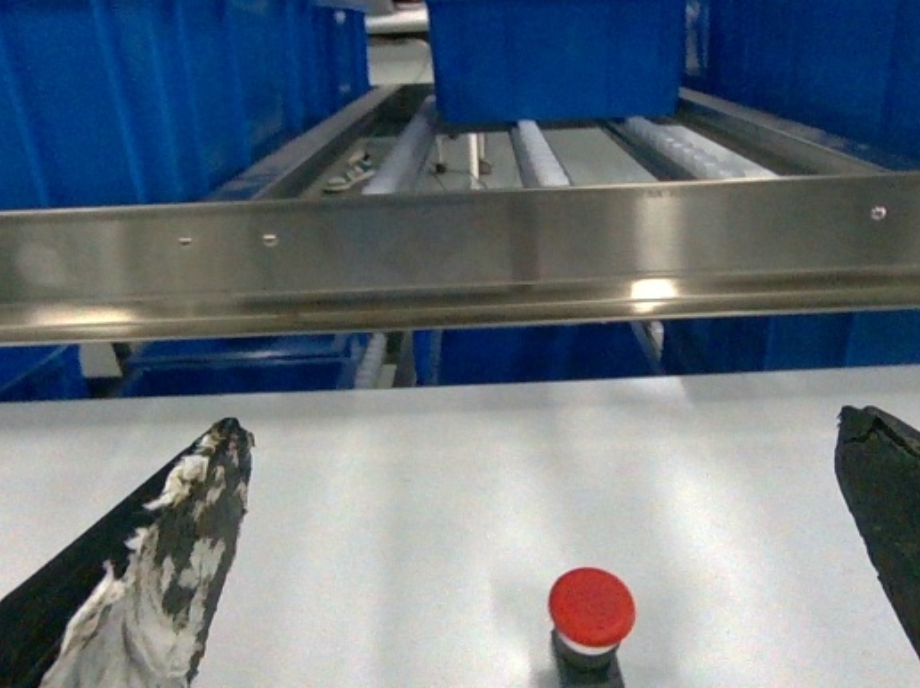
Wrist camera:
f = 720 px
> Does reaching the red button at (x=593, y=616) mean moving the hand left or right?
The answer is right.
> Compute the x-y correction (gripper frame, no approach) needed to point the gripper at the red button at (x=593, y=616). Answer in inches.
Move 1.5 in right and 8.6 in down.
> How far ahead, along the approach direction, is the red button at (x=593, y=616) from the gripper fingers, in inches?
4.7 in forward.
